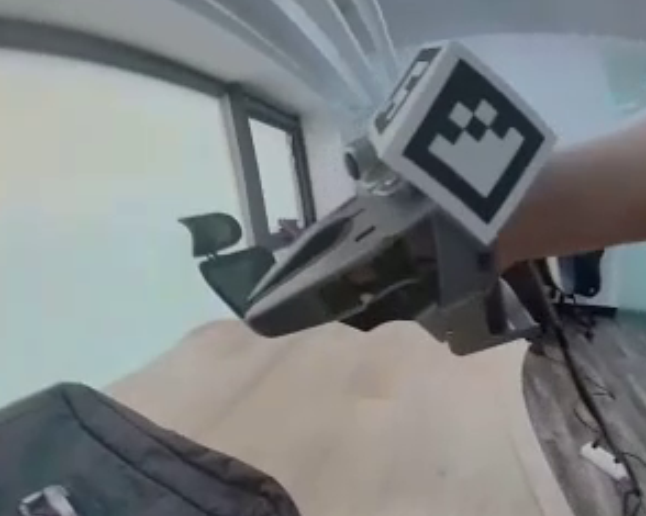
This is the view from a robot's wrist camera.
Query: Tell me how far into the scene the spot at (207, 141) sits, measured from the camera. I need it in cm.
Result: The camera is separated from the spot at (207, 141) by 155.6 cm.
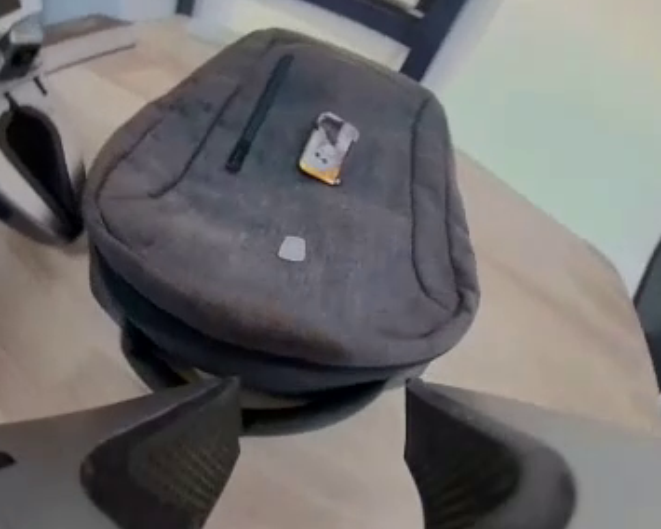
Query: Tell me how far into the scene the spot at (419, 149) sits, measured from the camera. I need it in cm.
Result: The camera is separated from the spot at (419, 149) by 28.6 cm.
